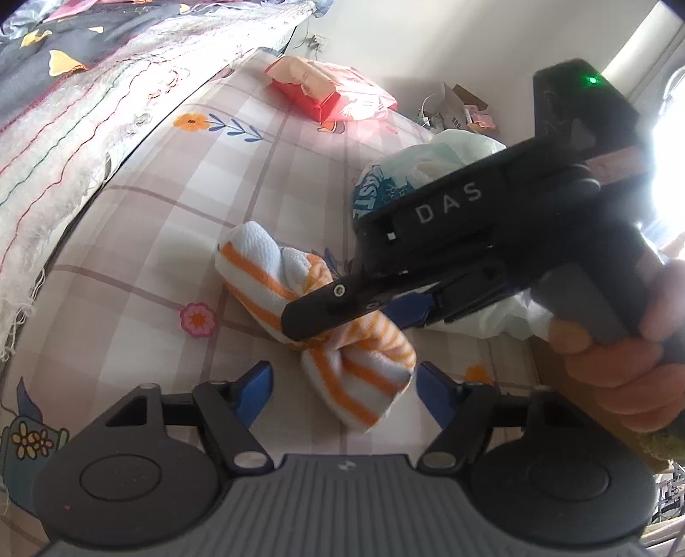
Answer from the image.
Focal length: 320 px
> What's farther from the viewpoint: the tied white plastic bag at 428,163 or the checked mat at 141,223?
the tied white plastic bag
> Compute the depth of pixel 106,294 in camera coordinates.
13.6 centimetres
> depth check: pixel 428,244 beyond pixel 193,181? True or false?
false
